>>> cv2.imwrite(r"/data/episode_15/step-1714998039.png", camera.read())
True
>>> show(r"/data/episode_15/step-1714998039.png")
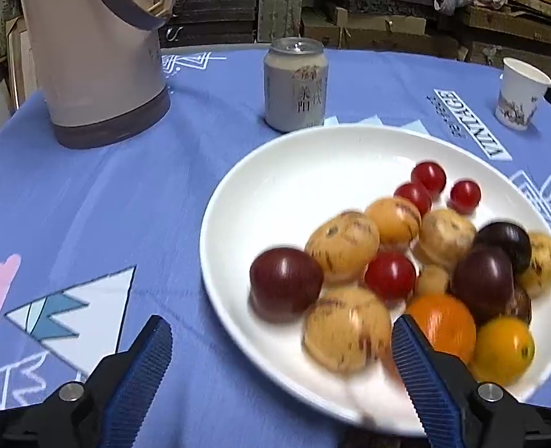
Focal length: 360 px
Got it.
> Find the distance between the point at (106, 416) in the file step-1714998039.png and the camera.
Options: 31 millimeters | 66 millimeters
66 millimeters
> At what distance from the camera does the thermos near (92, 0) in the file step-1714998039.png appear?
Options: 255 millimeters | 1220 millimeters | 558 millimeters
255 millimeters
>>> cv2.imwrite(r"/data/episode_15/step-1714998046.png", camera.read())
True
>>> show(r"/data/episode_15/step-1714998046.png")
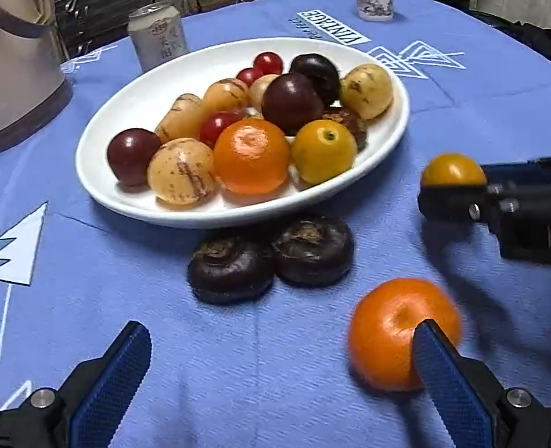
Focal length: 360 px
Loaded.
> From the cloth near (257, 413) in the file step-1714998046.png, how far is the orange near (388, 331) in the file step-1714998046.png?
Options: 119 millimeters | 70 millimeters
70 millimeters
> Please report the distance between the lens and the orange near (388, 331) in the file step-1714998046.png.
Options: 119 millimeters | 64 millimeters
119 millimeters
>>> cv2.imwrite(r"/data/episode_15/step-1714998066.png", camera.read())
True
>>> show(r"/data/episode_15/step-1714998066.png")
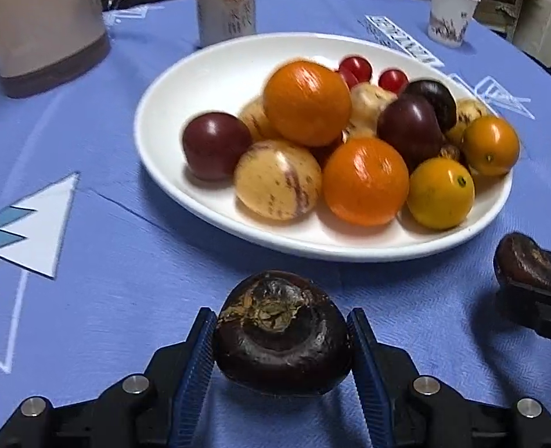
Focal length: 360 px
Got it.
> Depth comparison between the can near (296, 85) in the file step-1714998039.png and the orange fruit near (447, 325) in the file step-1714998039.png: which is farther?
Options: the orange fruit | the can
the can
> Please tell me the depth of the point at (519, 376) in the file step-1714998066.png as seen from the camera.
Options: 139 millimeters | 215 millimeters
139 millimeters
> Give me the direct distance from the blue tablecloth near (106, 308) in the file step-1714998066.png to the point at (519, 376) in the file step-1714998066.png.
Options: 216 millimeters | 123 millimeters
216 millimeters
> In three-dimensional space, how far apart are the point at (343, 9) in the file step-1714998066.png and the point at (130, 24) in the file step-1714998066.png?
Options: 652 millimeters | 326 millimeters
326 millimeters
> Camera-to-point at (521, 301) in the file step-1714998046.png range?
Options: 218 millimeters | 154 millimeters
154 millimeters
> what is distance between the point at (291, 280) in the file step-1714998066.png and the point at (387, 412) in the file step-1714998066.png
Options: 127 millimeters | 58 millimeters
58 millimeters
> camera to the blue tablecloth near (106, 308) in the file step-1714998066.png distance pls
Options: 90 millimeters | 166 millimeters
166 millimeters
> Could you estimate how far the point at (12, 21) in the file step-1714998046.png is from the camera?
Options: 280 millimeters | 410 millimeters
280 millimeters
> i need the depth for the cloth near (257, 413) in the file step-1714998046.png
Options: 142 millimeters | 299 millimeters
142 millimeters
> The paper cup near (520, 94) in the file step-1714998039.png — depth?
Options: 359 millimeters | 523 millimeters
359 millimeters
